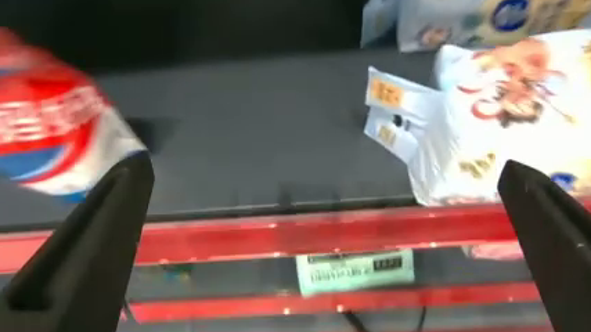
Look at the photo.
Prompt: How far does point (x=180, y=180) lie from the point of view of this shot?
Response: 13.5 inches

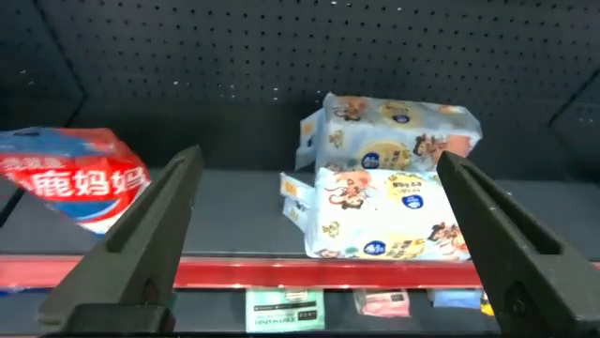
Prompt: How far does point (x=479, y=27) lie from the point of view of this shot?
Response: 18.4 inches

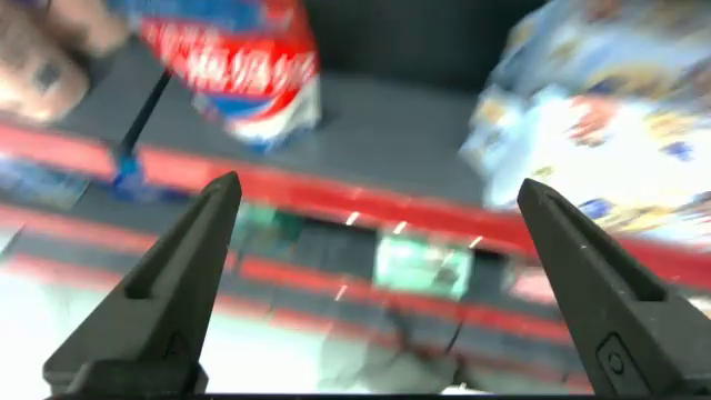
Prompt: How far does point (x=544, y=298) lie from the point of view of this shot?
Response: 26.5 inches

